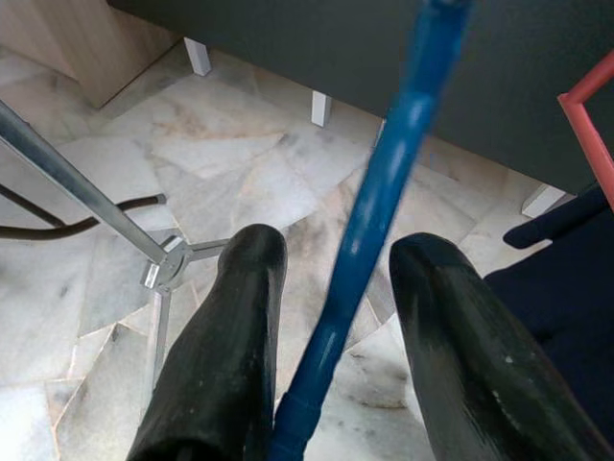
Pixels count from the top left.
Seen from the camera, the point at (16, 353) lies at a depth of 75.9 cm.
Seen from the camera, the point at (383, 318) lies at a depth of 80.7 cm.
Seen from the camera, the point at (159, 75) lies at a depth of 112.6 cm.
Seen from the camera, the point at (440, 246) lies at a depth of 9.2 cm.
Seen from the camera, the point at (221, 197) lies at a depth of 93.5 cm.
